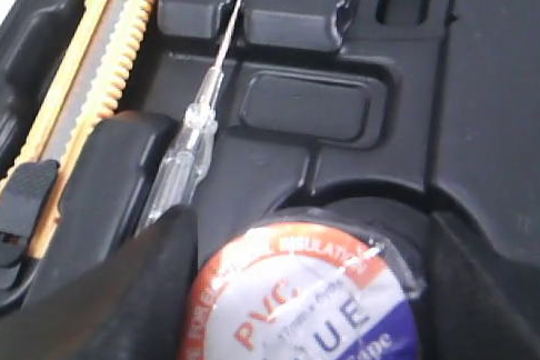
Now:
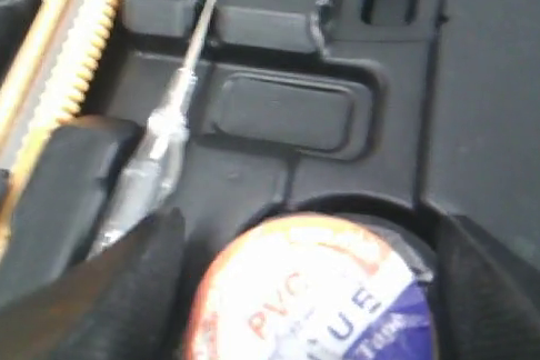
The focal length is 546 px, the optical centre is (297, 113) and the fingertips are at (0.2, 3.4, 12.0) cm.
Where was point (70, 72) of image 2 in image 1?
[109, 72]
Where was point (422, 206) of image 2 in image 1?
[432, 187]
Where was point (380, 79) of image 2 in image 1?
[394, 74]
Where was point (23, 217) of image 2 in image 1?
[71, 202]
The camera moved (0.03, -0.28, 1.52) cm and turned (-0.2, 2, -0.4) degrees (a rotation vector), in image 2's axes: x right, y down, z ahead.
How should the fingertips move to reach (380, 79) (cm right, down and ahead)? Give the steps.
Match in image 1: (394, 74)
Lens distortion: small
With the camera's turn undone = (394, 74) rotated by (0.2, -2, 0.4) degrees = (375, 73)
Disparity in y = 73 - 79 = -6 px, too small to triangulate
Depth ≈ 16.8 cm
Right of the camera = (x - centre x) × depth / focal length = (380 - 297) × 16.8 / 546 = 2.6 cm
Down from the camera = (y - centre y) × depth / focal length = (79 - 113) × 16.8 / 546 = -1.0 cm
Offset = (right, down, depth) - fingertips = (2.6, -1.0, 16.8) - (0.2, 3.4, 12.0) = (2.4, -4.4, 4.8) cm
Between the fingers? no
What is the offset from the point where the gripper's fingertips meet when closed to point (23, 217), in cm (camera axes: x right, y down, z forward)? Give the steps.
Match in image 1: (71, 202)
Lens distortion: small
With the camera's turn undone = (71, 202) rotated by (0.2, -2, 0.4) degrees = (48, 200)
Disparity in x = 48 - 23 = 25 px
Pixels from centre = 48 - 297 = -249 px
Depth = (focal length × move right - pixels from centre × move ahead) / disparity = (546 × 0.03 - (-249) × 1.52) / 25 = (16.38 - (-378.48)) / 25 = 394.86 / 25 = 15.8 cm
Right of the camera = (x - centre x) × depth / focal length = (23 - 297) × 15.8 / 546 = -7.9 cm
Down from the camera = (y - centre y) × depth / focal length = (217 - 113) × 15.8 / 546 = 3.0 cm
Offset = (right, down, depth) - fingertips = (-7.9, 3.0, 15.8) - (0.2, 3.4, 12.0) = (-8.1, -0.4, 3.8) cm
Between the fingers? no
